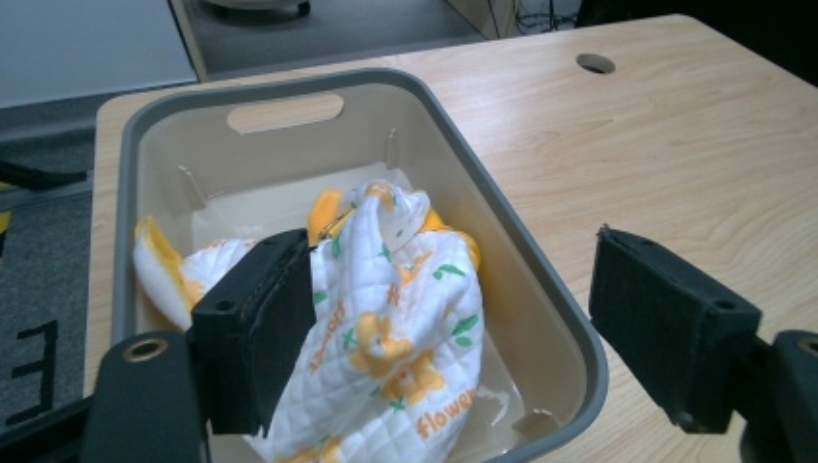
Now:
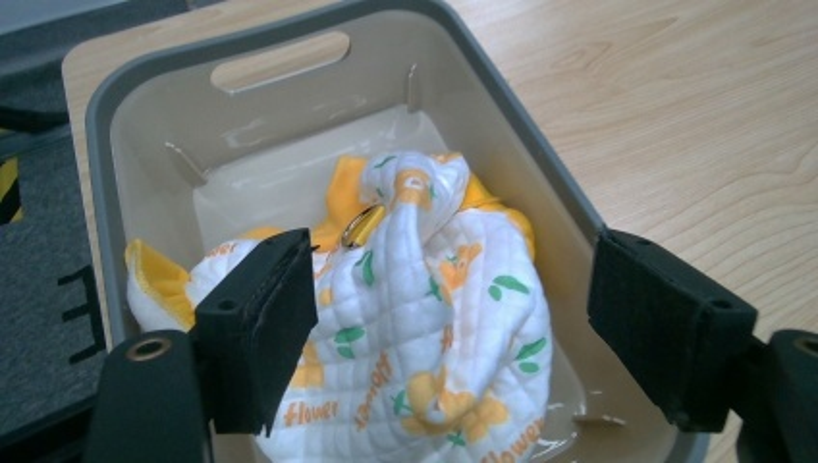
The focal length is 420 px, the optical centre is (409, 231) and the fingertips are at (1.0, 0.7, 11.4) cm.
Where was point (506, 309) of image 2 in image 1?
[444, 284]
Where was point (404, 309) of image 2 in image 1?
[361, 264]
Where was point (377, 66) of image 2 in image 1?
[363, 127]
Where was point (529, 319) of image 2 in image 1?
[464, 296]
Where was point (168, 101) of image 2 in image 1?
[189, 131]
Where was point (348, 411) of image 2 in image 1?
[305, 362]
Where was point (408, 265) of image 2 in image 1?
[367, 234]
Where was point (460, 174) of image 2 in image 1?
[421, 201]
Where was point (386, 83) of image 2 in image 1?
[370, 143]
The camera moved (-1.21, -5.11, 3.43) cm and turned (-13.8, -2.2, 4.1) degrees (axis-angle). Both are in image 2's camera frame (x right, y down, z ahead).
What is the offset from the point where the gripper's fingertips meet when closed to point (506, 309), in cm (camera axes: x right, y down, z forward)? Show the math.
In image 1: (444, 284)
Lens distortion: small
Corrected for the turn = (444, 284) rotated by (13.8, 2.2, -4.1) degrees = (460, 179)
Parallax in y = 179 − 309 = -130 px
Pixels from centre = 179 − 231 = -52 px
Depth = (focal length × move down − pixels from centre × move ahead) ÷ parallax = (420 × (-5.11) − (-52) × 3.43) ÷ (-130) = (-2146.2 − (-178.36)) ÷ (-130) = -1967.84 ÷ (-130) = 15.1 cm
Right of the camera = (x − centre x) × depth ÷ focal length = (506 − 409) × 15.1 ÷ 420 = 3.5 cm
Down from the camera = (y − centre y) × depth ÷ focal length = (309 − 231) × 15.1 ÷ 420 = 2.8 cm
Offset = (right, down, depth) − fingertips = (3.5, 2.8, 15.1) − (1.0, 0.7, 11.4) = (2.5, 2.1, 3.7) cm
Between the fingers? no
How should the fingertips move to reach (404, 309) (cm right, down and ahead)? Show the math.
In image 1: (361, 264)
Lens distortion: small
Corrected for the turn = (361, 264) rotated by (13.8, 2.2, -4.1) degrees = (376, 165)
Parallax in y = 165 − 309 = -144 px
Pixels from centre = 165 − 231 = -66 px
Depth = (focal length × move down − pixels from centre × move ahead) ÷ parallax = (420 × (-5.11) − (-66) × 3.43) ÷ (-144) = (-2146.2 − (-226.38)) ÷ (-144) = -1919.82 ÷ (-144) = 13.3 cm
Right of the camera = (x − centre x) × depth ÷ focal length = (404 − 409) × 13.3 ÷ 420 = -0.2 cm
Down from the camera = (y − centre y) × depth ÷ focal length = (309 − 231) × 13.3 ÷ 420 = 2.5 cm
Offset = (right, down, depth) − fingertips = (-0.2, 2.5, 13.3) − (1.0, 0.7, 11.4) = (-1.2, 1.8, 1.9) cm
Between the fingers? no
